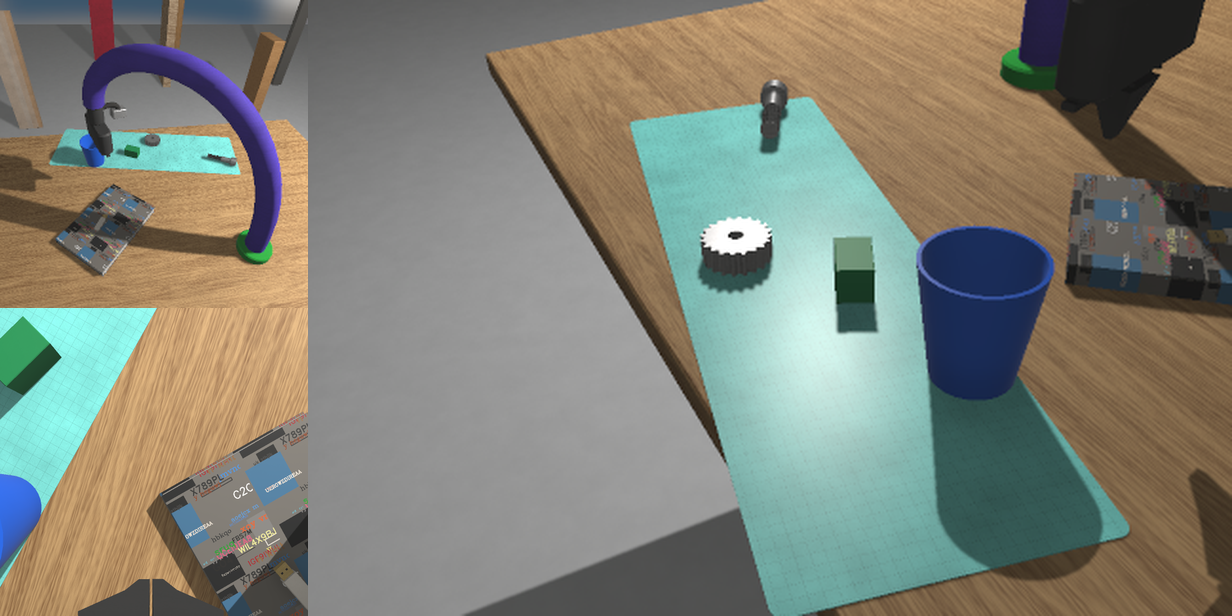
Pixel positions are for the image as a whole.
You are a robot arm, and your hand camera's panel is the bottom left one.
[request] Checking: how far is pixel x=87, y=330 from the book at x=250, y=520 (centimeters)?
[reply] 22.7 cm
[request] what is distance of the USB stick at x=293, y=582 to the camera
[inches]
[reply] 9.1 in
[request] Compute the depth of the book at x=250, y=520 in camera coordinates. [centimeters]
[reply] 23.5 cm
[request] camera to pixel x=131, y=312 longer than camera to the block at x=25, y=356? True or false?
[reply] true
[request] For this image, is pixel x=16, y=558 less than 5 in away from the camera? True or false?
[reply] false
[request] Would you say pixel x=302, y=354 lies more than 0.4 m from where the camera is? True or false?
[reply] false
